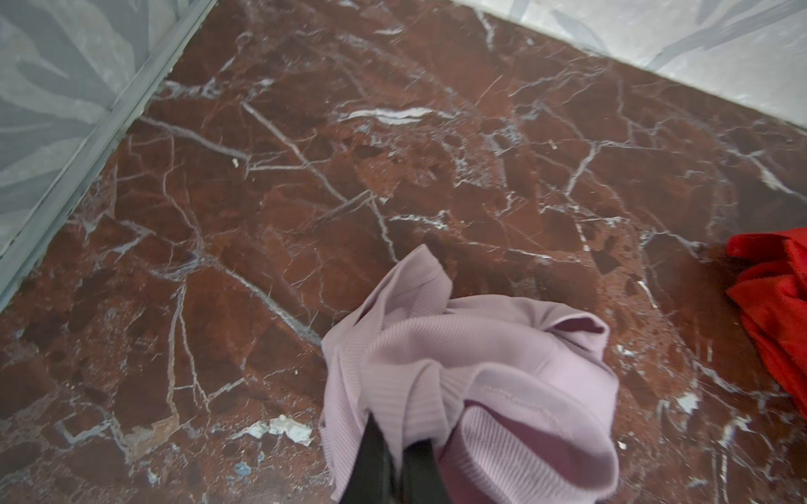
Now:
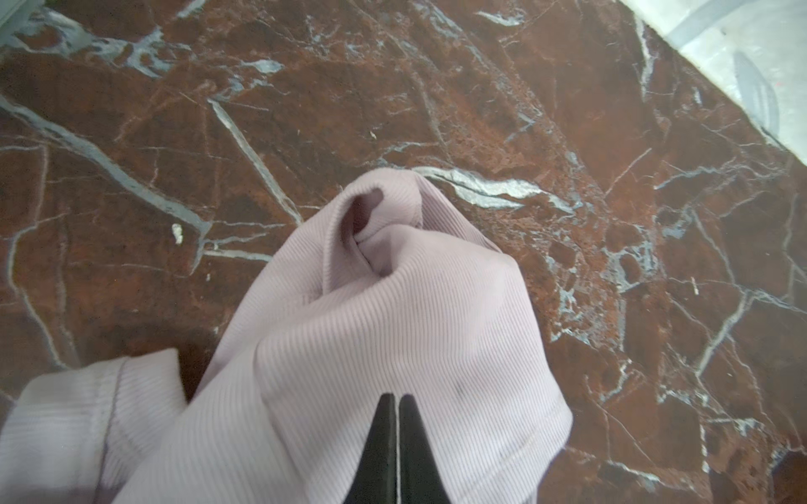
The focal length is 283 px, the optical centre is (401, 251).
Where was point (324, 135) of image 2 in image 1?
[300, 106]
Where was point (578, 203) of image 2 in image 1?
[457, 112]
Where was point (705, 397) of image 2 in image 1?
[576, 207]
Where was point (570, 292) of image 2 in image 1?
[462, 160]
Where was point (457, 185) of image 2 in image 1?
[379, 117]
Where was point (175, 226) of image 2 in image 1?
[234, 159]
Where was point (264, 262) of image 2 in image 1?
[279, 169]
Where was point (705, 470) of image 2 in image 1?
[586, 250]
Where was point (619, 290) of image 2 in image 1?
[496, 154]
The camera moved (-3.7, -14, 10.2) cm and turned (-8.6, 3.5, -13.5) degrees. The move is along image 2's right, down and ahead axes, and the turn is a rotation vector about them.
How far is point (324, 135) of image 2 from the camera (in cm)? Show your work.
Match in image 1: (300, 106)
Lens distortion: small, but non-square pixels can throw off triangulation
Depth ≈ 15.2 cm
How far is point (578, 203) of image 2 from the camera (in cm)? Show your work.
Match in image 1: (457, 112)
Lens distortion: small, but non-square pixels can throw off triangulation
Depth ≈ 18.7 cm
